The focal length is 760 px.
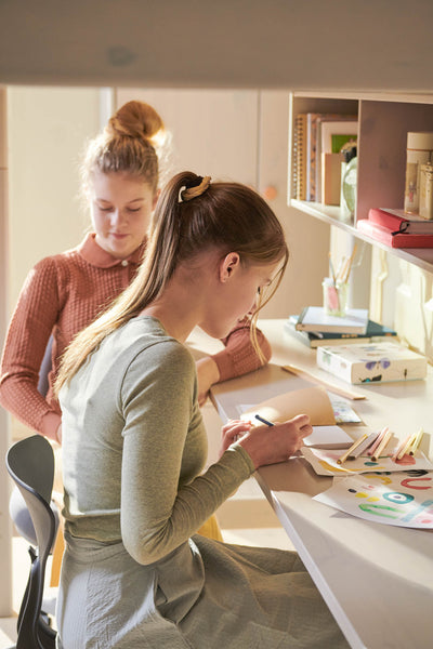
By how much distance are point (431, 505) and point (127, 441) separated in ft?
1.65

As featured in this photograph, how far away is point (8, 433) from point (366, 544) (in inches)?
48.6

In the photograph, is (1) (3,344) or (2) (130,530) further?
(1) (3,344)

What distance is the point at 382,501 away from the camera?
1237 mm

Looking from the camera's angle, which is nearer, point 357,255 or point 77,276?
point 77,276

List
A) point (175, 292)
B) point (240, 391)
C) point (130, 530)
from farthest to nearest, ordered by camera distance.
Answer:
1. point (240, 391)
2. point (175, 292)
3. point (130, 530)

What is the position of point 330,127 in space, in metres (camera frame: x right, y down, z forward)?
(0.34, -0.58, 2.24)

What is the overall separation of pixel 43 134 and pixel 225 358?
2066mm

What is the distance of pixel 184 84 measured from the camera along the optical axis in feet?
1.27

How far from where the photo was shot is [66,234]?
361 cm

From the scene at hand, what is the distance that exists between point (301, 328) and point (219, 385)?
49 centimetres

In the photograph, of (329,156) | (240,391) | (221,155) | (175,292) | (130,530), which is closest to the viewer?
(130,530)

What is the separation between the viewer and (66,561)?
1279mm

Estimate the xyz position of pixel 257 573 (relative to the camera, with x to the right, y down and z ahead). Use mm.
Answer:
(70, 431, 1316)

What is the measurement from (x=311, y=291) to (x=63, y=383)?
81.1 inches

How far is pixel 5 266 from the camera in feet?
6.61

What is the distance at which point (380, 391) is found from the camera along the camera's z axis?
6.07ft

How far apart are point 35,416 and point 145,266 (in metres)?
0.67

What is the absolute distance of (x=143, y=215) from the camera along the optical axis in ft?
6.62

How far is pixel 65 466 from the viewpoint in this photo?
1.29 metres

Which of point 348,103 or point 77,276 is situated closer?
point 77,276

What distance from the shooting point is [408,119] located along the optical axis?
76.3 inches

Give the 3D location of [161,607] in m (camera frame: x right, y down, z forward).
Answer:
(-0.08, 0.43, 1.17)
